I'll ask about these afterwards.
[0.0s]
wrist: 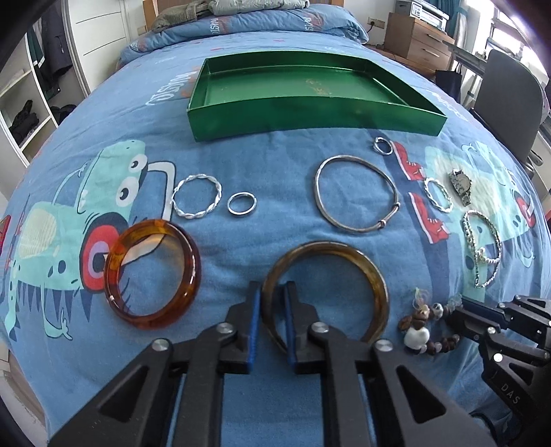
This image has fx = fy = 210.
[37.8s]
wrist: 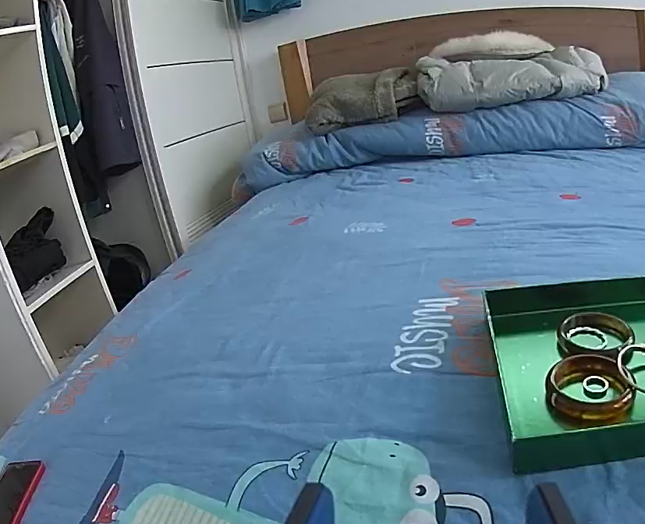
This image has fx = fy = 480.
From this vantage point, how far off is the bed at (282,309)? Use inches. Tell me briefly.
Roughly 25.4 inches.

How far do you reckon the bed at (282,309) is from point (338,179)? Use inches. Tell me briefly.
approx 31.9 inches

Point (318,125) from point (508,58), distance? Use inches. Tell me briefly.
Around 25.7 inches.

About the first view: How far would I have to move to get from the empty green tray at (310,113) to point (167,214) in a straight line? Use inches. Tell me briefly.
approx 5.9 inches

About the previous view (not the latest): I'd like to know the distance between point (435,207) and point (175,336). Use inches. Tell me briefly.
Straight line: 8.7 inches.

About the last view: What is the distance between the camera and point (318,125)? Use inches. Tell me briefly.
Roughly 60.1 inches from the viewpoint.

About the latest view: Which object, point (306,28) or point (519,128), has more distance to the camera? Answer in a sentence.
The farther one is point (306,28).

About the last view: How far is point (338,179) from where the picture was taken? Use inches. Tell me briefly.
Roughly 54.7 inches from the viewpoint.

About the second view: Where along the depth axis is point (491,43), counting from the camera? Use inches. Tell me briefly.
Approximately 56.4 inches.

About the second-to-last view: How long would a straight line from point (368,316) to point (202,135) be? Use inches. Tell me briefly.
About 7.5 inches apart.

